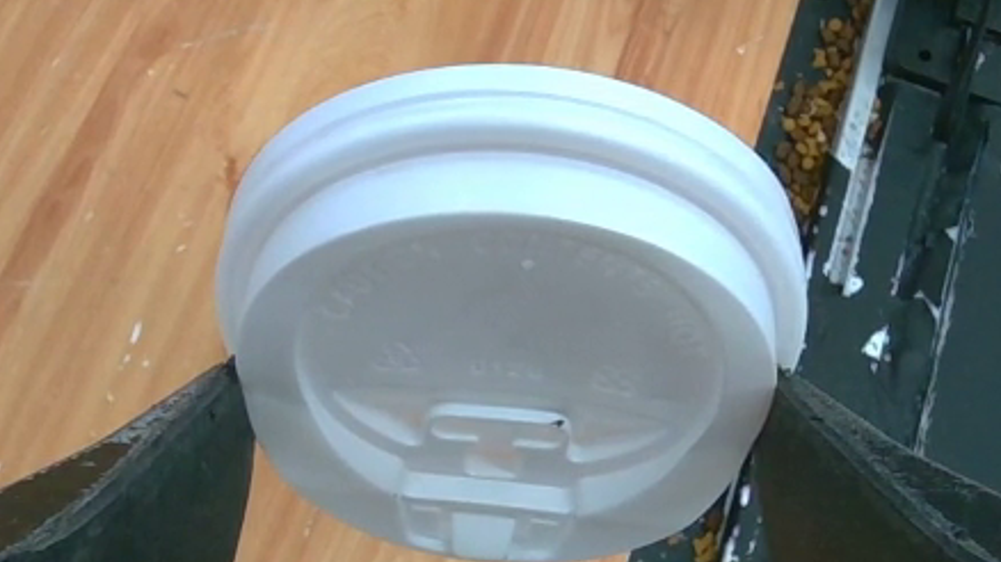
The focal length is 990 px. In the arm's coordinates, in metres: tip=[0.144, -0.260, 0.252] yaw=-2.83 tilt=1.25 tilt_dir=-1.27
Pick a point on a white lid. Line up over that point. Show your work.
White lid: at (515, 284)
Spot straight below the gripper: (506, 387)
Offset right in the picture ≈ 0.000 m
Offset up in the picture ≈ 0.005 m
Picture right, in the arm's axes = (cos(yaw), sin(yaw)) = (cos(-2.83), sin(-2.83)) = (-0.952, -0.307)
Picture up, in the arm's axes = (-sin(yaw), cos(yaw)) = (0.307, -0.952)
Move = offset right × picture right + offset up × picture up = 0.000 × (-0.952, -0.307) + 0.005 × (0.307, -0.952) = (0.002, -0.005) m
Goal = tip + move = (0.144, -0.260) + (0.002, -0.005) = (0.146, -0.265) m
Length of the move = √(0.002² + (-0.005)²) = 0.005 m
Already lined up (within 0.02 m)? 0.005 < 0.02, so yes
